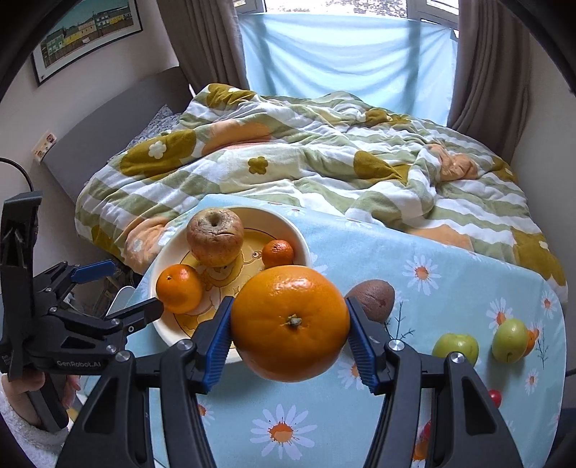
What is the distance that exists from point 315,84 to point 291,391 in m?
1.47

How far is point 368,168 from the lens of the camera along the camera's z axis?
58.0cm

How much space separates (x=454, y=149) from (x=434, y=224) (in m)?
0.53

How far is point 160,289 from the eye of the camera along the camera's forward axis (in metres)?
0.21

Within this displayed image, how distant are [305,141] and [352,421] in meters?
0.79

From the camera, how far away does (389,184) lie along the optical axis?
489mm

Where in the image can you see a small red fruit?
[496, 398]

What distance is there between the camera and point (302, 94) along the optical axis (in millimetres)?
1183

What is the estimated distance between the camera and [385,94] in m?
0.99

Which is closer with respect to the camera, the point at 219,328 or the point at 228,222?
the point at 219,328

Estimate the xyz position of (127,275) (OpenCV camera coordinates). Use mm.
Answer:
(-859, 158, 954)

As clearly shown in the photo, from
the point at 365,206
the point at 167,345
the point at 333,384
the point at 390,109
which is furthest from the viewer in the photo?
the point at 390,109

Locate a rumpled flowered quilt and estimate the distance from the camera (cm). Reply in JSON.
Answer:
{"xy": [306, 155], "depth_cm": 63.8}

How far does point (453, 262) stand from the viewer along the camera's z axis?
23.6cm

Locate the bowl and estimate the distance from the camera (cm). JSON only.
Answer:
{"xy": [162, 324], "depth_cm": 20.5}

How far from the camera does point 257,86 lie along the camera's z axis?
4.013ft

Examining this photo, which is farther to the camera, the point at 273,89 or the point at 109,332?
the point at 273,89

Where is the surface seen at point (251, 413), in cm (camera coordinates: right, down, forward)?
(-3.7, 16.5, 17.2)

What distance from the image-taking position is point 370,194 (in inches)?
18.20

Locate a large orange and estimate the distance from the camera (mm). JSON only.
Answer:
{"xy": [290, 324], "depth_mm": 82}

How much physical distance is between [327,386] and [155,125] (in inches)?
52.76
